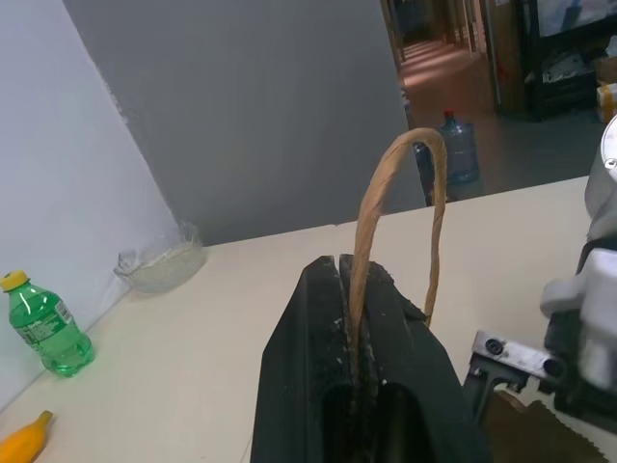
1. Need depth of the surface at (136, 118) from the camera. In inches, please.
Roughly 30 inches.
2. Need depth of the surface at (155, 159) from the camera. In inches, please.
Roughly 32 inches.
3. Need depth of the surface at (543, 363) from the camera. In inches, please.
Roughly 6 inches.
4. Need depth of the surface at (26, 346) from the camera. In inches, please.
Roughly 22 inches.
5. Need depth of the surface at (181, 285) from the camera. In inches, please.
Roughly 27 inches.
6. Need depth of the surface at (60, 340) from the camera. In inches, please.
Roughly 20 inches.
